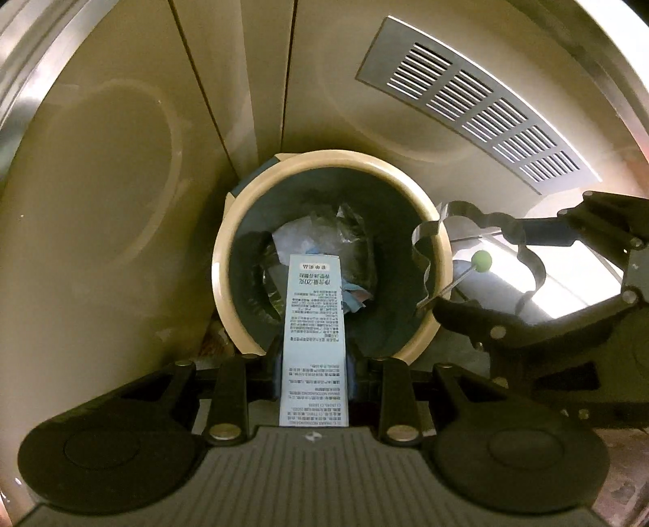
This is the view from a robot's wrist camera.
The spot at pixel x=119, y=53: less than 2 inches from camera? Yes or no? No.
The spot at pixel x=239, y=77: less than 13 inches from camera? Yes or no? Yes.
The spot at pixel x=445, y=74: less than 17 inches from camera? Yes or no? Yes.
The spot at pixel x=297, y=293: less than 10 inches from camera? Yes or no? Yes.
The spot at pixel x=480, y=165: less than 5 inches from camera? Yes or no? No.
